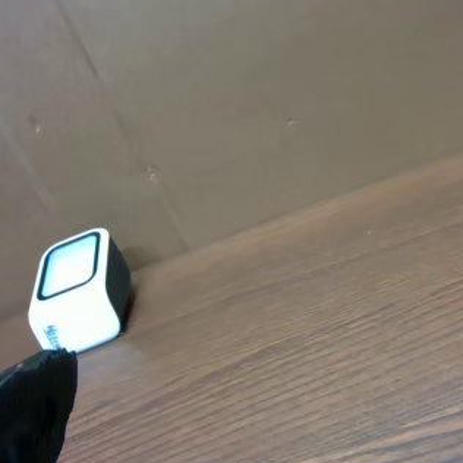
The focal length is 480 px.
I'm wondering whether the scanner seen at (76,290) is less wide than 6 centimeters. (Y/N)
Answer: N
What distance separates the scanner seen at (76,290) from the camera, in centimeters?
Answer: 50.7
